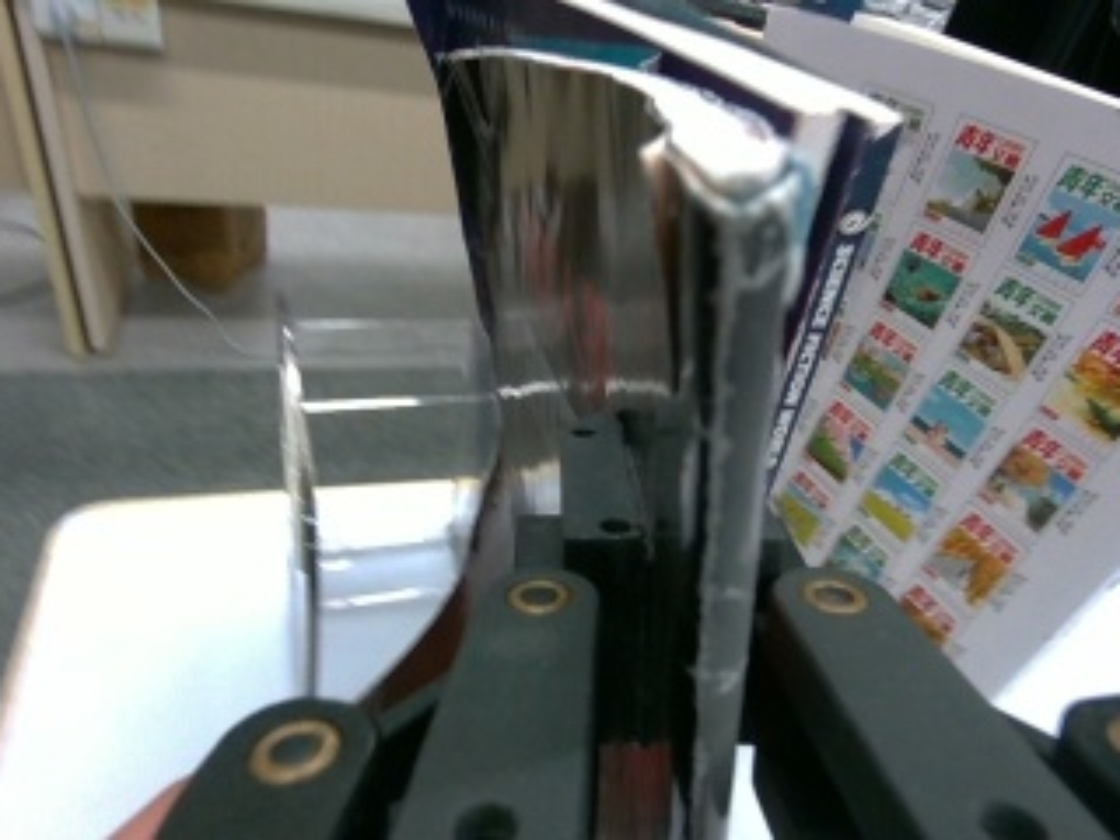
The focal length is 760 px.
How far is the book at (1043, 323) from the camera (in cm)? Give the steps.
Physical span ≈ 17.5 cm
Endpoints: (1043, 75), (1043, 645)
Span in the image = 645 − 75 = 570 px
Distance from the camera = focal length × physical span ÷ span in the image = 760 × 17.5 ÷ 570 = 23.3 cm
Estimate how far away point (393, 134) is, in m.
1.402
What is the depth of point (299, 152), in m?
1.379
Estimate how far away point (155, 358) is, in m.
1.529
